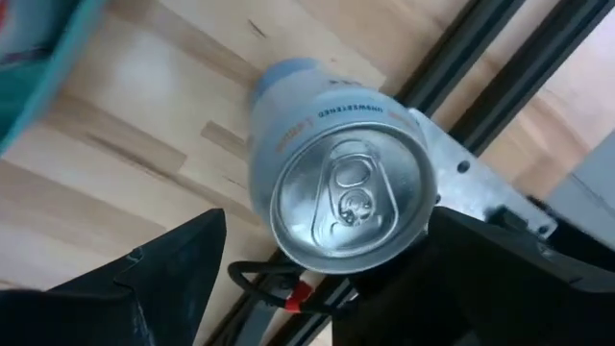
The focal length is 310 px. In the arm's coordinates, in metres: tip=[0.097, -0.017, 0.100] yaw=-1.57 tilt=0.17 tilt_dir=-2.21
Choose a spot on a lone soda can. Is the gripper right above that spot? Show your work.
Lone soda can: pixel (336, 192)
Where the gripper would land: (299, 124)
Gap right in the image ≈ -0.002 m
Gap up in the image ≈ 0.014 m, after correcting for the viewing angle (in raw pixels, the point is below the landing spot)
Image right, in the arm's axes = (cos(yaw), sin(yaw)) = (cos(-1.57), sin(-1.57)) = (0.001, -1.000)
Image up, in the arm's axes = (-sin(yaw), cos(yaw)) = (1.000, 0.001)
Move = gap right * image right + gap up * image up = -0.002 * (0.001, -1.000) + 0.014 * (1.000, 0.001) = (0.014, 0.002) m
Target = tip + move = (0.097, -0.017) + (0.014, 0.002) = (0.111, -0.015) m
Length of the move = sqrt(0.014^2 + 0.002^2) = 0.014 m
Lined up (within 0.02 m)? 0.014 < 0.02, so yes
